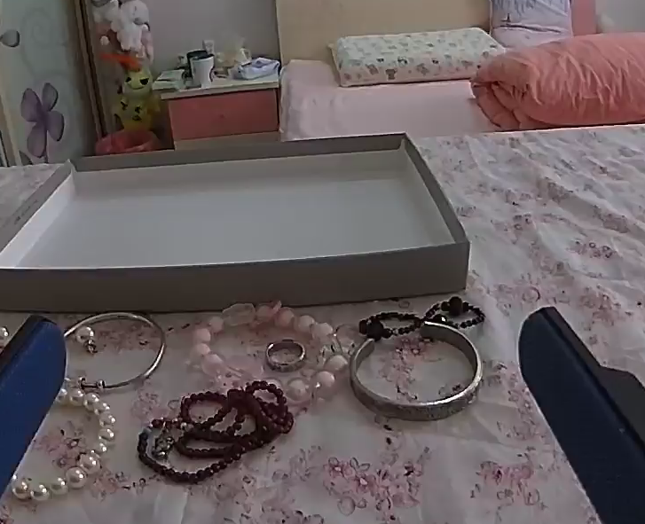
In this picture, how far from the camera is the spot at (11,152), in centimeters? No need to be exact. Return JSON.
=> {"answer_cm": 155}
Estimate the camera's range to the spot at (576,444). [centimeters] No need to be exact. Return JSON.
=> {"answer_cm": 9}
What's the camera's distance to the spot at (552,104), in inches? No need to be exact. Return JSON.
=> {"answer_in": 46}
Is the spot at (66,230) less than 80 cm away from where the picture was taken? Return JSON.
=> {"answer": true}
